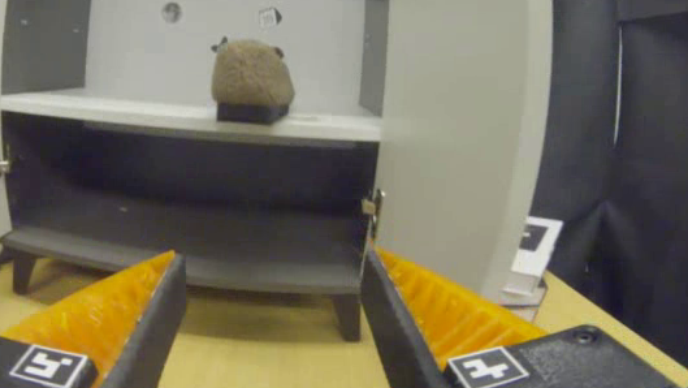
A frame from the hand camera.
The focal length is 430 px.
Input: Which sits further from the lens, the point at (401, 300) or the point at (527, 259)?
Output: point at (527, 259)
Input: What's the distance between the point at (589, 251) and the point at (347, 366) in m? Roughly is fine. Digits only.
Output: 0.97
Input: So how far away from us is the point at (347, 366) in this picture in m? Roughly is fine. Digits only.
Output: 0.47
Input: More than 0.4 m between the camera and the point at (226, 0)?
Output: yes
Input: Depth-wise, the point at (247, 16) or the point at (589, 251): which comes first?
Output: point at (247, 16)
